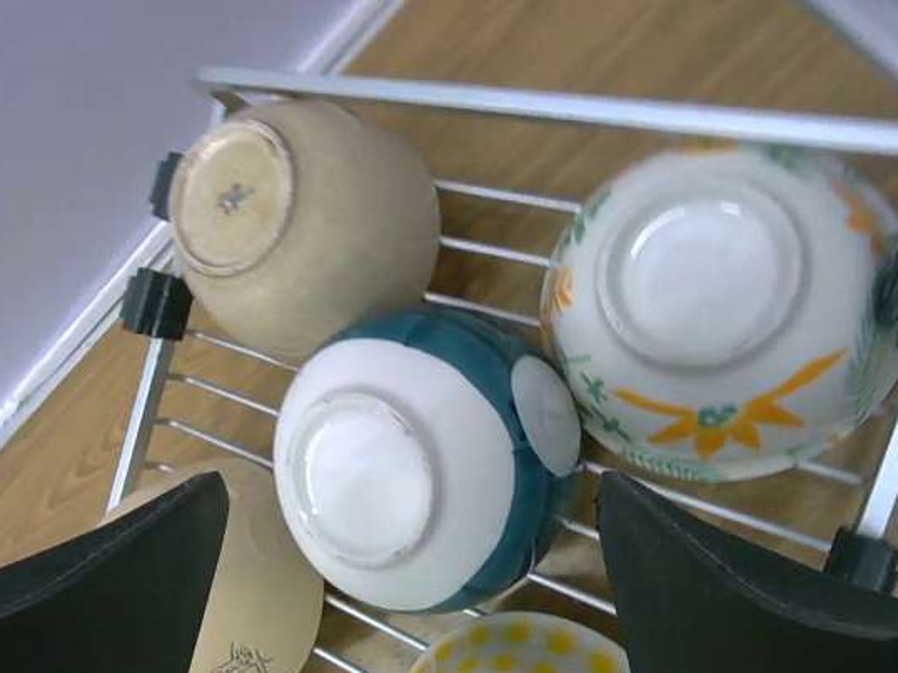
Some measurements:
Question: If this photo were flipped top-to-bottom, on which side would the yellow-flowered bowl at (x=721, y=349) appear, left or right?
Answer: Right

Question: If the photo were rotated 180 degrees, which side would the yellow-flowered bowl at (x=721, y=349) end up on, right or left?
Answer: Left

